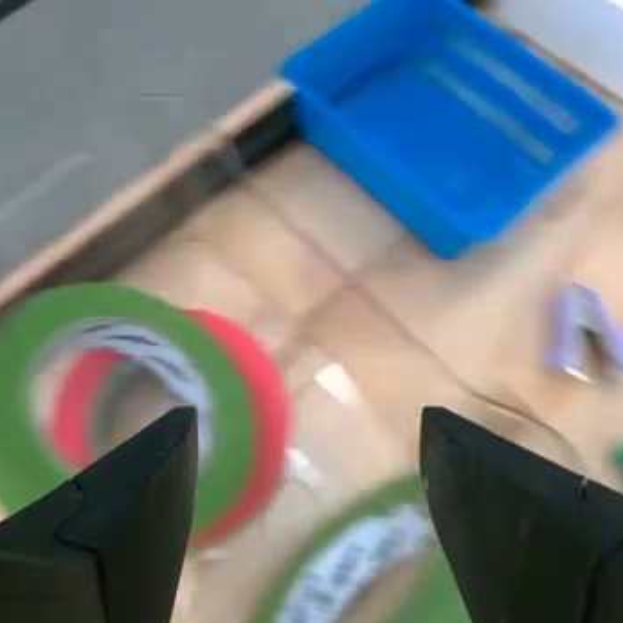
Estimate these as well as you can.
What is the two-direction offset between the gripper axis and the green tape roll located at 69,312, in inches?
3.6 inches left, 0.9 inches down
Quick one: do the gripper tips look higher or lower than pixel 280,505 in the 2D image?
Higher
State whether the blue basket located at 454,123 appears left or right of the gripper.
Right
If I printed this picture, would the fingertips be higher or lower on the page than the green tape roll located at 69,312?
Lower
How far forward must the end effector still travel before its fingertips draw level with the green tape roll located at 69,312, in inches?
5.6 inches
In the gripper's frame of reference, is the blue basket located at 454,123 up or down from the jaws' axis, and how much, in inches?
2.1 inches up
